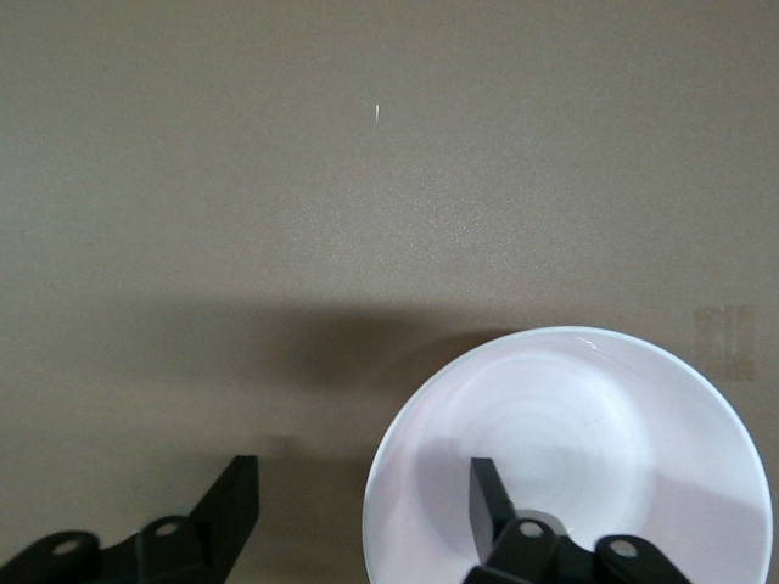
- What depth would a depth sensor at the camera report for the pink bowl at (x=571, y=451) in mm?
- ~178 mm.
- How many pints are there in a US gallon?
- Eight pints
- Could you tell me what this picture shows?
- A round white dish sits on a plain brownish-grey surface, with two black gripper fingers reaching in from the bottom edge.
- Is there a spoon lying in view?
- No, there isn't.
- sideways move needed to align with the pink bowl at (x=571, y=451) in mm?
- Right by 78 mm.
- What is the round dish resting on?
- A plain brownish-grey surface
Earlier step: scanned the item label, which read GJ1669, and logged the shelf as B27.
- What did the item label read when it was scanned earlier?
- The item label read GJ1669.
